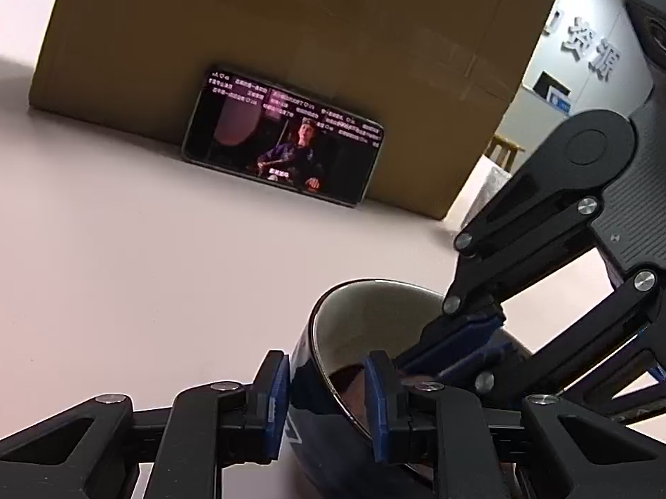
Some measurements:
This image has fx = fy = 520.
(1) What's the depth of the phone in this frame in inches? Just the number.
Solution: 17.6
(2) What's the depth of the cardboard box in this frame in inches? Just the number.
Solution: 16.2
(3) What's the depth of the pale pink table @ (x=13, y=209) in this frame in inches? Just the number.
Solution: 10.1
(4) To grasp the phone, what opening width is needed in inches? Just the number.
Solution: 3.3
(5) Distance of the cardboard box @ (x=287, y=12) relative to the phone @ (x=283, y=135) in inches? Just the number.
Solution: 4.2
